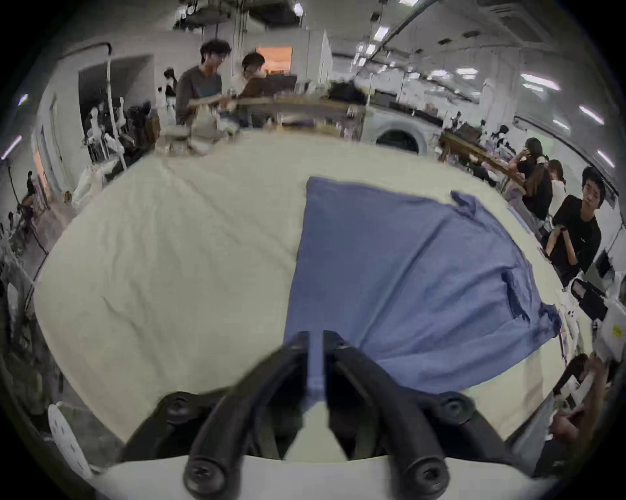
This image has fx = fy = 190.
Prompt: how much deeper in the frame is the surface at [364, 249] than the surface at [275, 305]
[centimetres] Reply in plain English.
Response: About 6.9 cm further away.

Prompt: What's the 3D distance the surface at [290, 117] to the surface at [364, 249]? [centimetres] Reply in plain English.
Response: I get 192.4 cm.

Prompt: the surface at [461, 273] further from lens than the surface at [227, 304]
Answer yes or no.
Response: Yes.

